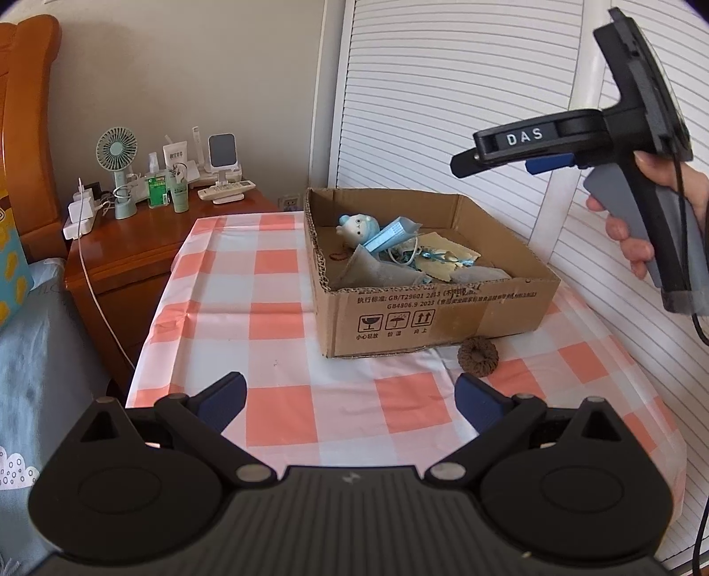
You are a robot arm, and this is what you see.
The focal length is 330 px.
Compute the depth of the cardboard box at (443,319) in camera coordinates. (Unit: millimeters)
292 mm
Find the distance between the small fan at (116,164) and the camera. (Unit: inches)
21.8 in
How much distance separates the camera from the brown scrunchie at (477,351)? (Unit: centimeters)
30.8 cm
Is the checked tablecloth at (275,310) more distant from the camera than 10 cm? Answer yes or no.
Yes
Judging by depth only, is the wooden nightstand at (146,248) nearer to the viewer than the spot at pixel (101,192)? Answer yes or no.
Yes
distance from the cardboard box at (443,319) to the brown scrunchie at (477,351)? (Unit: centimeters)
5.6 cm
